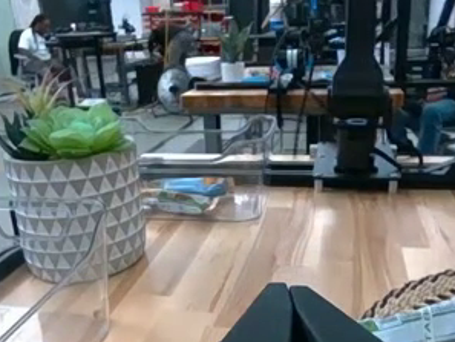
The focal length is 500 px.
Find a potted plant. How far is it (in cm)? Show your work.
Location: (71, 154)
Edge pixels: (11, 191), (136, 162)
Apparent size = √((136 - 11)² + (191 - 162)²) = 128 px
Physical size ≈ 12.3 cm
Distance = focal length × physical size / apparent size = 500 × 12.3 / 128 = 48.0 cm
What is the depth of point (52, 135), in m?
0.455
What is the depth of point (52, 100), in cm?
50.5
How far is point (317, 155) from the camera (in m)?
0.838
